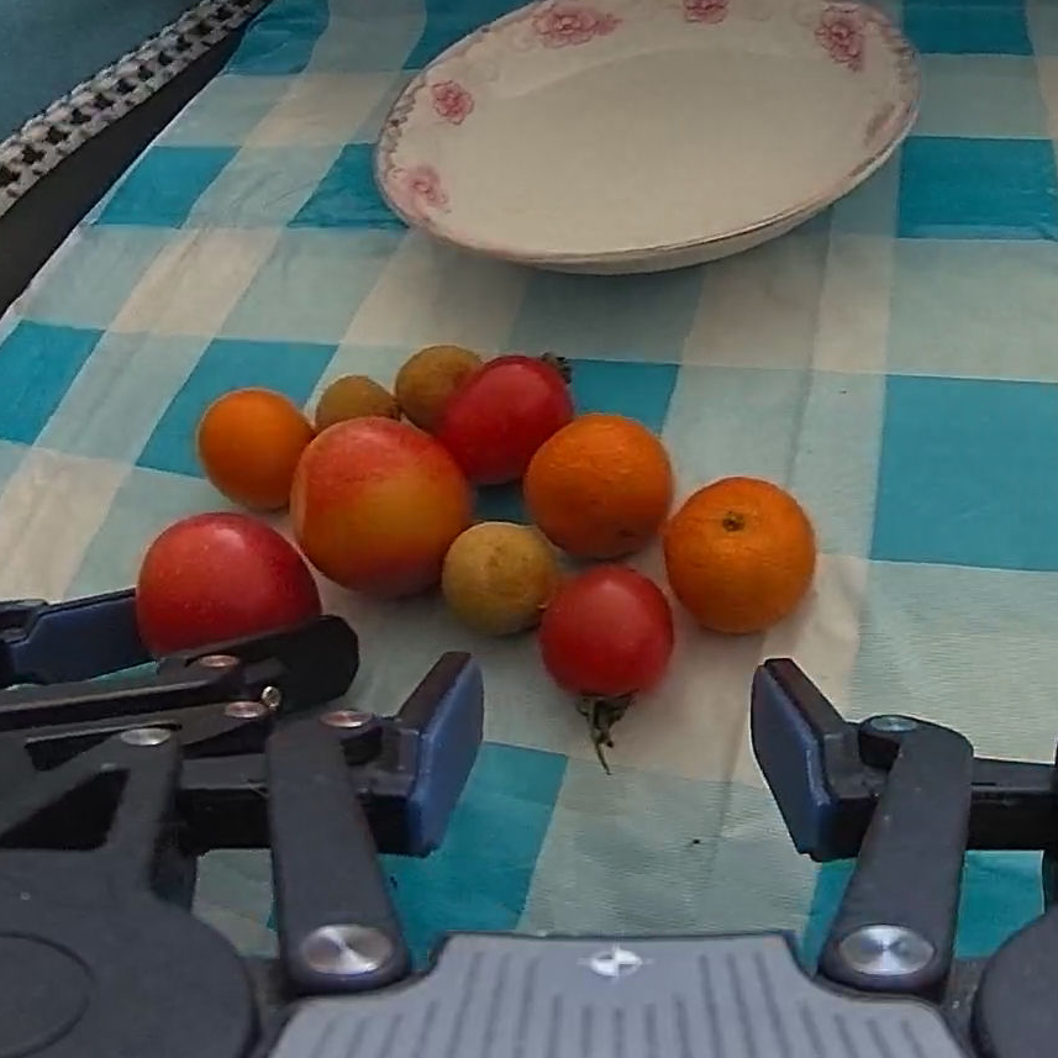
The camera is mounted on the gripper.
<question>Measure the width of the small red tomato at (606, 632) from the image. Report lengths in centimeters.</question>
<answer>Approx. 2.9cm.</answer>
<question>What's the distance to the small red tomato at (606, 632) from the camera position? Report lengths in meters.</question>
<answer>Approx. 0.185m.</answer>
